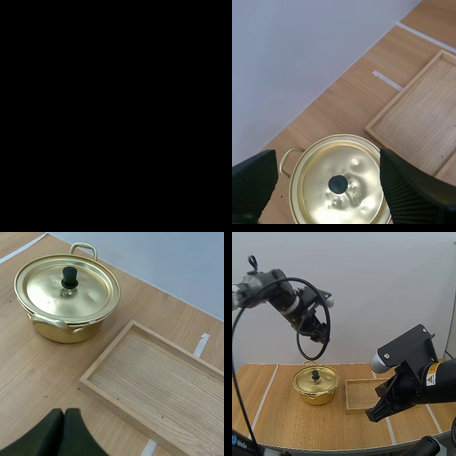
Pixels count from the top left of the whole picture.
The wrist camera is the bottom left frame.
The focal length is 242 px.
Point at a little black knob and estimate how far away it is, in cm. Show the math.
Position in the image: (69, 276)
Endpoints: (69, 266), (69, 289)
Apparent size = 289 - 266 = 23 px
Real size ≈ 3.4 cm
Distance = focal length × real size / apparent size = 242 × 3.4 / 23 = 35.8 cm
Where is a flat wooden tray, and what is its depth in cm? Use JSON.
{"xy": [172, 389], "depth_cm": 37.5}
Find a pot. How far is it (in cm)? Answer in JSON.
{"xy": [67, 296], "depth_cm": 37.3}
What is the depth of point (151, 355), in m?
0.408
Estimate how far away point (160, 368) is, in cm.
39.6
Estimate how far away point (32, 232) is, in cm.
60.0
